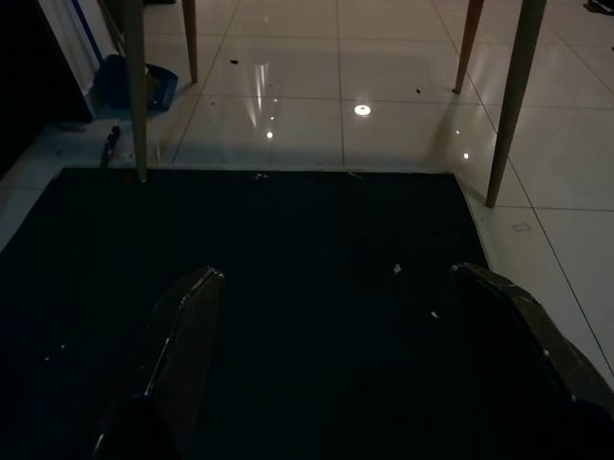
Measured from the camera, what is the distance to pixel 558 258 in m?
1.059

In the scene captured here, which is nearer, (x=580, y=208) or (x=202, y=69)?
(x=580, y=208)

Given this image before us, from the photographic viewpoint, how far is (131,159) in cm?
130.4

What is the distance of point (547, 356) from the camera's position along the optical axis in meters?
0.070

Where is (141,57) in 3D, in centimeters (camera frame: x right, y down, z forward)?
(-43.2, -43.3, 99.9)

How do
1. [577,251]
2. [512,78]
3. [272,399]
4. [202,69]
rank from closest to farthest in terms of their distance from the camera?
[272,399] < [512,78] < [577,251] < [202,69]

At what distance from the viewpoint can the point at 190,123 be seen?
57.13 inches

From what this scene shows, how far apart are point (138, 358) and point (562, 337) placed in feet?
0.259

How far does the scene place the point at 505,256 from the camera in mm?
1065

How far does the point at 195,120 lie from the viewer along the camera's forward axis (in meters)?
1.461

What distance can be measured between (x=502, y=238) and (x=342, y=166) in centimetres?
52.3

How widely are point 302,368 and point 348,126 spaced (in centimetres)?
90.2

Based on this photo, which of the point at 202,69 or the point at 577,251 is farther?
the point at 202,69

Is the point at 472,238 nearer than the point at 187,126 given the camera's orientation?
Yes

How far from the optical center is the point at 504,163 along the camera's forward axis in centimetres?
108.5

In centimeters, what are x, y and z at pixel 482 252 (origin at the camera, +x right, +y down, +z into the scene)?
(45.3, 6.5, 105.9)

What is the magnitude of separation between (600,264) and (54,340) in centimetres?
136.2

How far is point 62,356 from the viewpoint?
2.876 feet

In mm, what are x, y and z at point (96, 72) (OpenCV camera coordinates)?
(-794, -574, 1452)

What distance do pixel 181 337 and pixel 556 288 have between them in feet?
3.705

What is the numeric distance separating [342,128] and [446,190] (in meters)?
0.441

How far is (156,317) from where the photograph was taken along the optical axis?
0.082m

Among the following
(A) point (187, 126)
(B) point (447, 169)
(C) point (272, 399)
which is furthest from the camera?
(A) point (187, 126)
